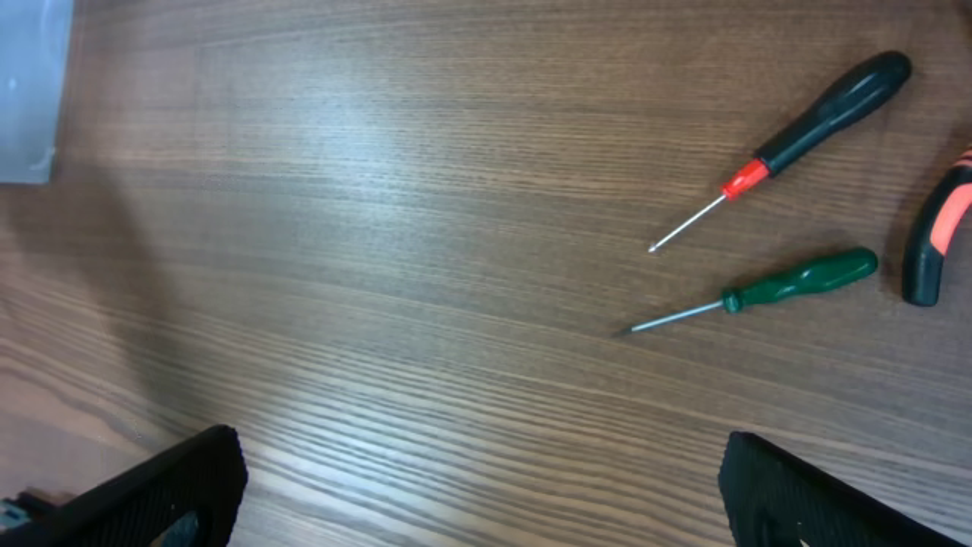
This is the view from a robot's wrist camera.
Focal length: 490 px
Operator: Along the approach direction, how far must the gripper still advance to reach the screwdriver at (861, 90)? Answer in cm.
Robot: about 18.5 cm
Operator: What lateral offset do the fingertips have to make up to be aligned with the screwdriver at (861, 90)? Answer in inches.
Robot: 7.3 in to the right
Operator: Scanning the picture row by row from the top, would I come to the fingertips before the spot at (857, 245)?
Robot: no
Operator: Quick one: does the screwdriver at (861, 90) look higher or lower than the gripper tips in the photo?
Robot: higher
